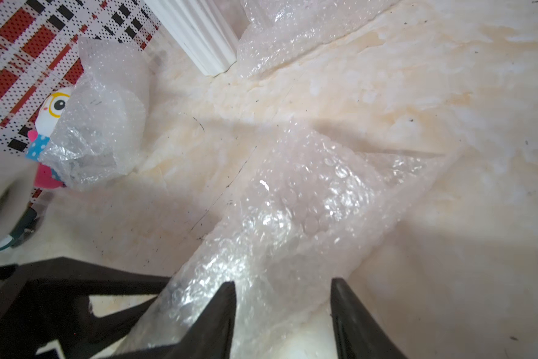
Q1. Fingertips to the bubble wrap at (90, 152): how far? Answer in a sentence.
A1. From the fingertips, the distance to the bubble wrap at (90, 152) comes to 0.337 meters.

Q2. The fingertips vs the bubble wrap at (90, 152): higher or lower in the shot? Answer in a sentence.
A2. The fingertips are lower in the shot.

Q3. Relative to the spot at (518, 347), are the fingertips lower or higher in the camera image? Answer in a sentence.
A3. In the camera image, the fingertips appear higher than the spot at (518, 347).

